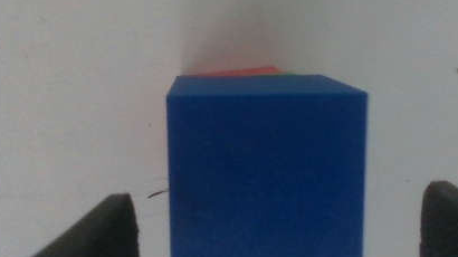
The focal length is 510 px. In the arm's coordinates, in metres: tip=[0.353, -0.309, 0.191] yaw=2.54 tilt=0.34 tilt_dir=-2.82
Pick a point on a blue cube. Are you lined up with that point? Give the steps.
Blue cube: pixel (267, 131)
Spot straight below the gripper: (252, 181)
Offset right in the image ≈ 0.005 m
Offset up in the image ≈ 0.016 m
Image right, in the arm's axes = (cos(yaw), sin(yaw)) = (cos(2.54), sin(2.54)) = (-0.824, 0.566)
Image up, in the arm's axes = (-sin(yaw), cos(yaw)) = (-0.566, -0.824)
Move = offset right × image right + offset up × image up = 0.005 × (-0.824, 0.566) + 0.016 × (-0.566, -0.824) = (-0.013, -0.010) m
Target = tip + move = (0.353, -0.309) + (-0.013, -0.010) = (0.340, -0.319) m
Length of the move = √((-0.013)² + (-0.010)²) = 0.016 m
Lined up (within 0.02 m)? 0.016 < 0.02, so yes
